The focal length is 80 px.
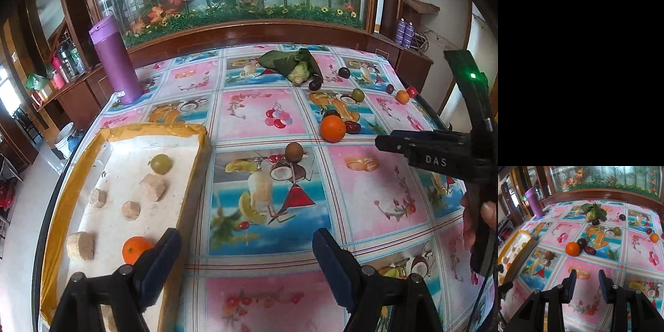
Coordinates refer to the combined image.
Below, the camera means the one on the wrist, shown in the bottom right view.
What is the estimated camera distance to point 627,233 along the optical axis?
0.218 metres

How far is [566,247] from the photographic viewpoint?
0.620 feet

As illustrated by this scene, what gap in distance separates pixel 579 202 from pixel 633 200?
0.865 meters

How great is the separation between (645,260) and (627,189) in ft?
3.545

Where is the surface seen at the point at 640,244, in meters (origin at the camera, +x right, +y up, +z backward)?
(0.175, 0.014, -0.182)

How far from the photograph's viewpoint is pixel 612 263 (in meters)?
0.169

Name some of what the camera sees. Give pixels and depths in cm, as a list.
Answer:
- leafy cauliflower [593, 212]: 26.5 cm
- dark plum [581, 242]: 19.9 cm
- red date [590, 250]: 18.8 cm
- green fruit [617, 230]: 21.0 cm

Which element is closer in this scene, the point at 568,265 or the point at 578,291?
the point at 578,291

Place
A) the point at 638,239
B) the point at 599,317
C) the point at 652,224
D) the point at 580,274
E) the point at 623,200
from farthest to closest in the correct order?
the point at 623,200 → the point at 652,224 → the point at 638,239 → the point at 580,274 → the point at 599,317

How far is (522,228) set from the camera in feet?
1.346

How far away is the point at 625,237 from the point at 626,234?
0.016 m

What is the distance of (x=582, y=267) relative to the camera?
17.8cm

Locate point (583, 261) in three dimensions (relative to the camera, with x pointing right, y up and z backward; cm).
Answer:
(0.7, -2.9, -18.7)

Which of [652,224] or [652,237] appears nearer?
[652,237]

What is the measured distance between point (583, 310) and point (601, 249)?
0.149 m

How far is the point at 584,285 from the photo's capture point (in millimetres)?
151

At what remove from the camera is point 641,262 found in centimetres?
15.0

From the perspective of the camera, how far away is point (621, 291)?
0.063m
